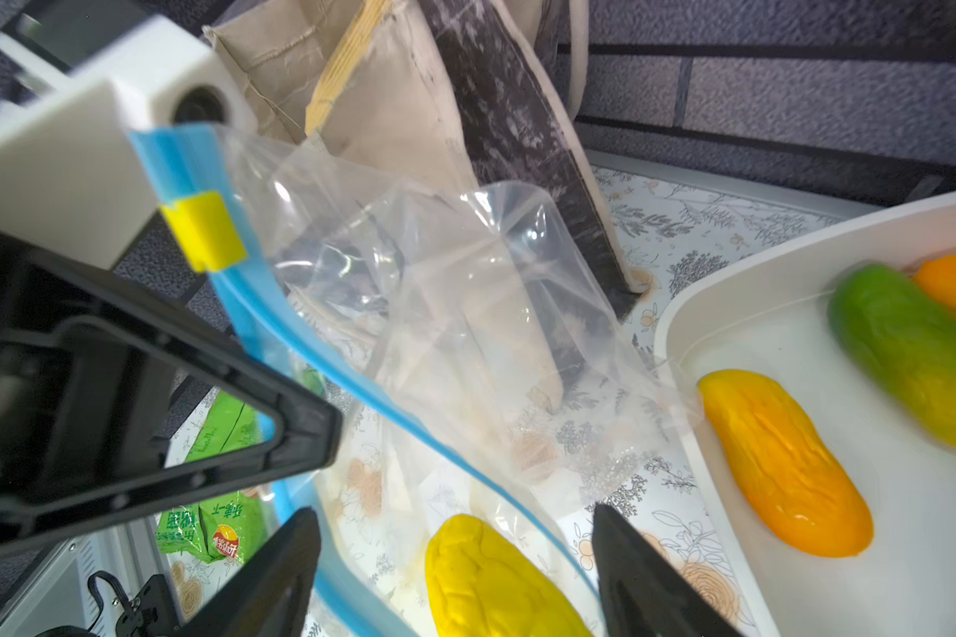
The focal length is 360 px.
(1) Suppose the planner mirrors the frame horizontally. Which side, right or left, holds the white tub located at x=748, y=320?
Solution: left
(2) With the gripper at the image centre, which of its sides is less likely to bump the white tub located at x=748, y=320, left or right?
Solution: left
